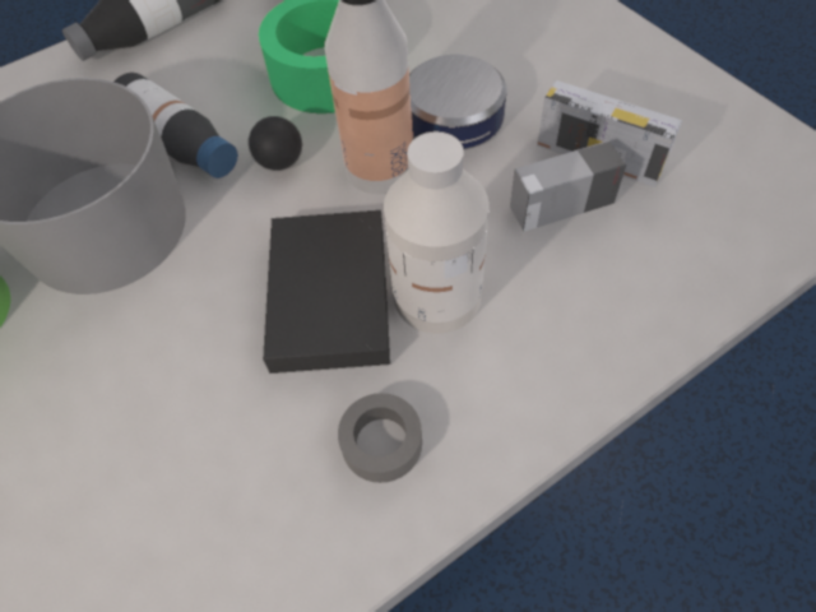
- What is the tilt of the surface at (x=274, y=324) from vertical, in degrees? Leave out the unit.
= 90
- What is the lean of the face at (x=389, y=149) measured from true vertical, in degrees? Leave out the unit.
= 0
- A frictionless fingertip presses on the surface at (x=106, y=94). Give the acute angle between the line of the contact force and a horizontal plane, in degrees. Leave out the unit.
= 3
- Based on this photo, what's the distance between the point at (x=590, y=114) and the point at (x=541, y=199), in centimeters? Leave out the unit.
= 8.1
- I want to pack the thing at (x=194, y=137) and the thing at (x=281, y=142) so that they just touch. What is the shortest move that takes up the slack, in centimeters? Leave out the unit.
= 0.9
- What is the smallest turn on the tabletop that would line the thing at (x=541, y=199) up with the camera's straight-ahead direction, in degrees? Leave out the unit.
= 75
